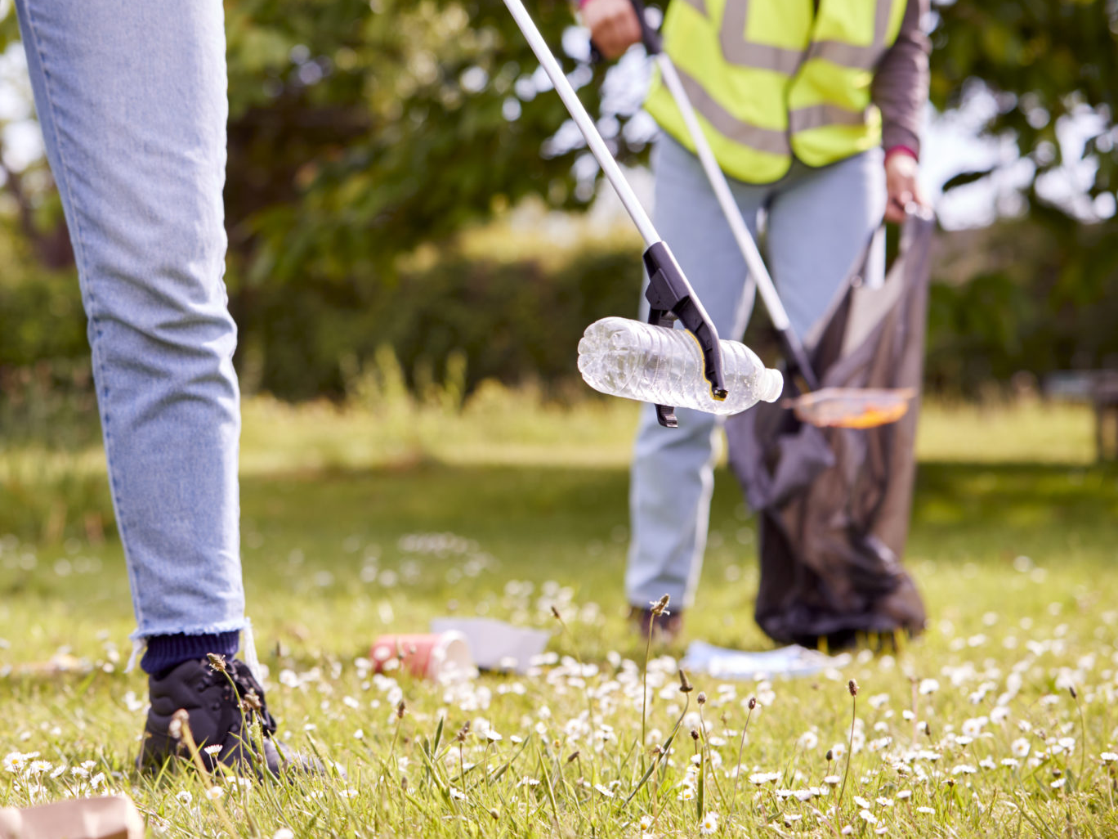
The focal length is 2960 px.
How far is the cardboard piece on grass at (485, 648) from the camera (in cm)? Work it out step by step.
Opposite edges: (430, 623), (543, 650)
Actual size: about 23.0 cm
Apparent size = sqrt((543 - 430)^2 + (650 - 623)^2) = 116 px
Distance from the camera = focal length * actual size / apparent size = 2960 * 23.0 / 116 = 586.9 cm
